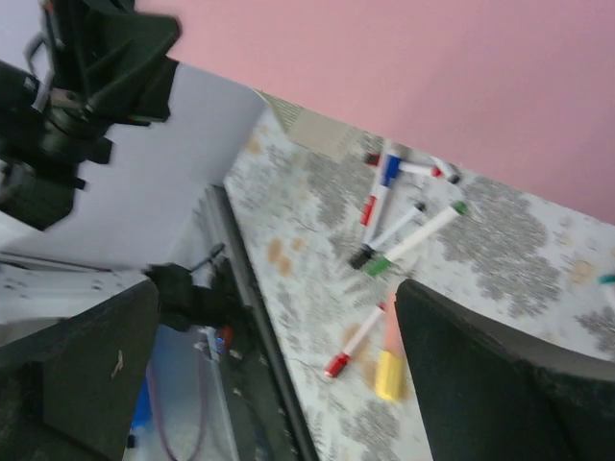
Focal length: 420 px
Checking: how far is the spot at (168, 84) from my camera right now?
263 mm.

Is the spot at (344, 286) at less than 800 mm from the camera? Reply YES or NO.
YES.

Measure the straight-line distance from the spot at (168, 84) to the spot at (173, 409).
691 mm.

